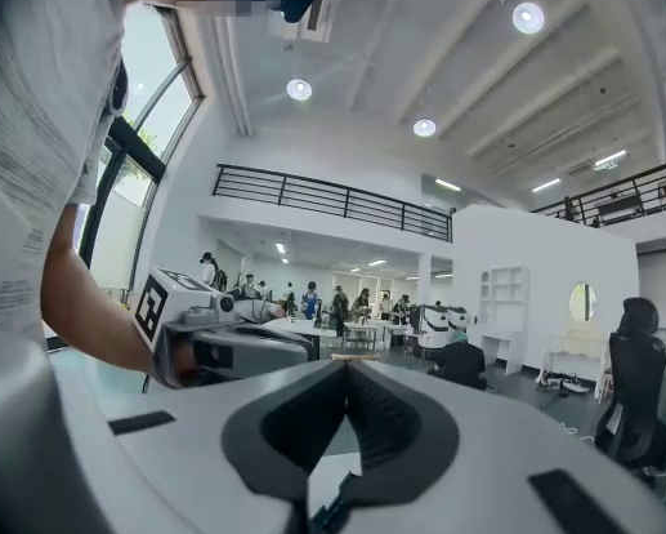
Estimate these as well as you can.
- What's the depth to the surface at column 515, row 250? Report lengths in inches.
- Approx. 109.9 in.
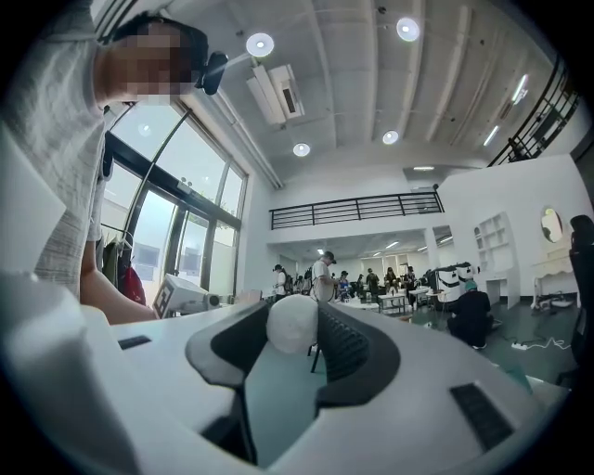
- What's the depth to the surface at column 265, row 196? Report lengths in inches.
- Approx. 194.9 in.
